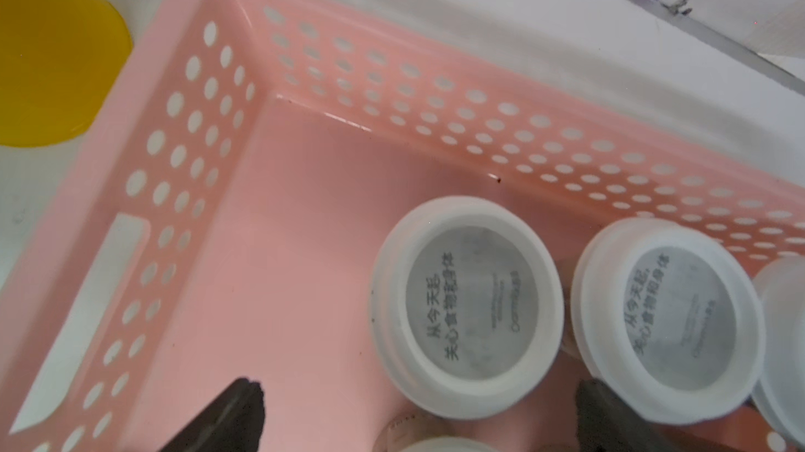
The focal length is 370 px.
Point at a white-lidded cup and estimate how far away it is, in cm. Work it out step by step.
Pixel: (464, 279)
Endpoints: (370, 307), (562, 307)
Size in the image = 562 − 370 = 192 px
Physical size ≈ 6.7 cm
Distance from the camera = focal length × physical size ÷ size in the image = 370 × 6.7 ÷ 192 = 12.9 cm
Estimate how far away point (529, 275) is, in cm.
13.3
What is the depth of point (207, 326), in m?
0.183
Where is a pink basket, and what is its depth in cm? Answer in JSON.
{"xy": [285, 121], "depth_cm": 21.1}
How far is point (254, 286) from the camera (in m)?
0.189
